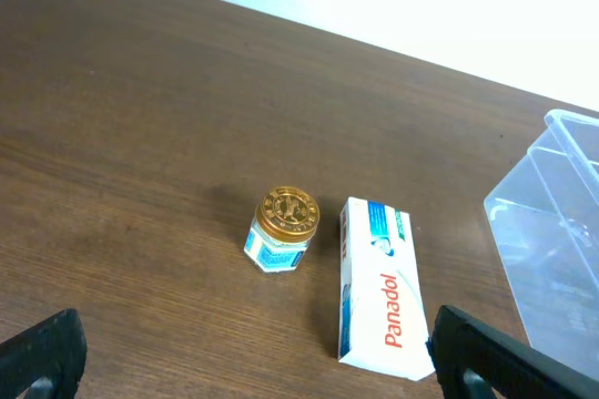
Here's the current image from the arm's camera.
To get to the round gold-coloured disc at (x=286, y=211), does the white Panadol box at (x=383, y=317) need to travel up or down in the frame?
up
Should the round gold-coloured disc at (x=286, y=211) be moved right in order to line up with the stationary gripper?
no
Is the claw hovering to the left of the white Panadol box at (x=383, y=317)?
yes
